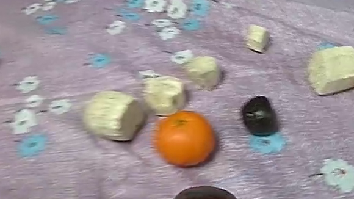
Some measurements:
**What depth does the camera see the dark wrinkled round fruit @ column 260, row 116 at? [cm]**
Maybe 22.6 cm.

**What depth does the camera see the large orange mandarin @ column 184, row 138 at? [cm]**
Maybe 20.9 cm.

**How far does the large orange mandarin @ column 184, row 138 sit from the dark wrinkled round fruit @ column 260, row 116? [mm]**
I get 50 mm.

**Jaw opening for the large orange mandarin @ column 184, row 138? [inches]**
roughly 1.4 in

